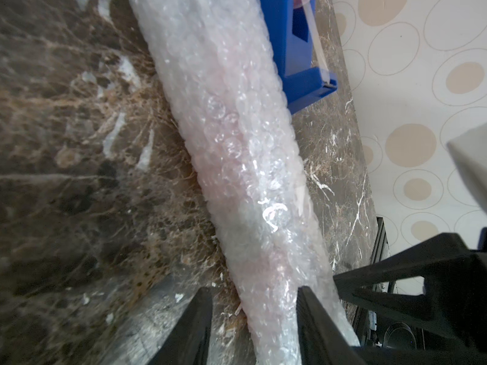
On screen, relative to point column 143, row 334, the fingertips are higher.
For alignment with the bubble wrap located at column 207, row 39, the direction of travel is left.
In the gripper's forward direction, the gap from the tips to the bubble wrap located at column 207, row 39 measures 2.3 in.
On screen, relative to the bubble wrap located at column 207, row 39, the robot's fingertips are lower.
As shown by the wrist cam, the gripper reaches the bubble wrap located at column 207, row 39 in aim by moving up.
